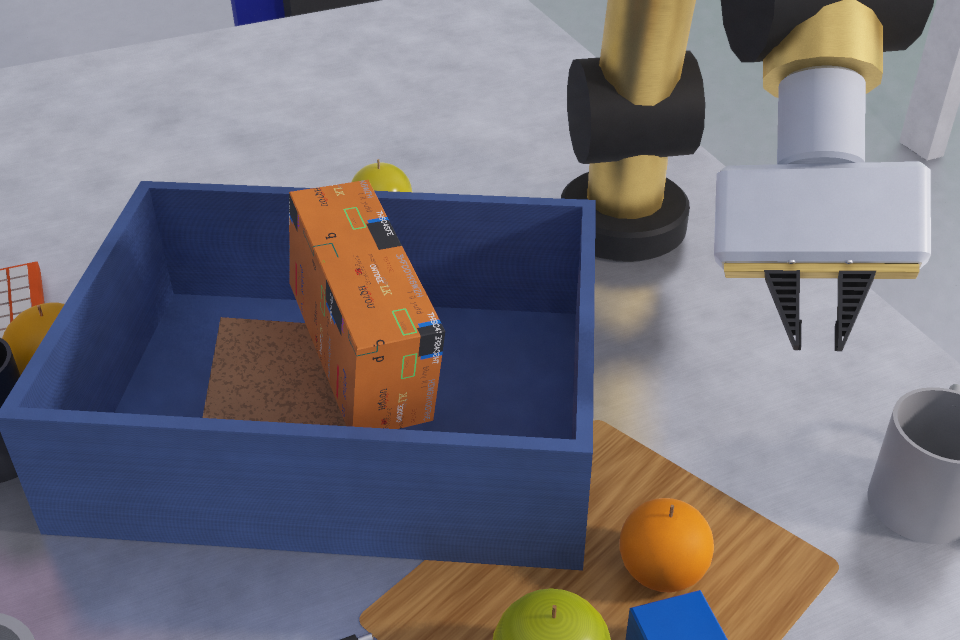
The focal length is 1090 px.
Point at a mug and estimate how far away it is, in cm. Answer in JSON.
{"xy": [916, 475], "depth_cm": 76.9}
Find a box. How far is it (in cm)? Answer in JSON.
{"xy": [364, 307], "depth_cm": 72.2}
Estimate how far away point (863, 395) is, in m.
0.922
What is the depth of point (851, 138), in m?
0.682
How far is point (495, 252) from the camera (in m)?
0.968
